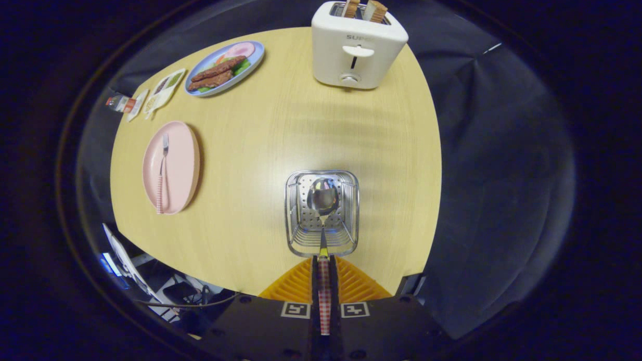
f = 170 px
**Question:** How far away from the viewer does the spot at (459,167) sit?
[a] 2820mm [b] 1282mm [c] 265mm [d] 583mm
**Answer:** [d] 583mm

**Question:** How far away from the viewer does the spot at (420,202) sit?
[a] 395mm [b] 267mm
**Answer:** [b] 267mm

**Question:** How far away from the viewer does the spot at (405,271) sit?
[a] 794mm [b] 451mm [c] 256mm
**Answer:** [c] 256mm

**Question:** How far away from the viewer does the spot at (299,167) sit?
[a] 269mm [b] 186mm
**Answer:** [a] 269mm

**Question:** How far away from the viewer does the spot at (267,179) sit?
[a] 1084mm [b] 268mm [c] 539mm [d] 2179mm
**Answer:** [b] 268mm

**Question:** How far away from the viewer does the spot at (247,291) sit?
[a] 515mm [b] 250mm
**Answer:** [b] 250mm

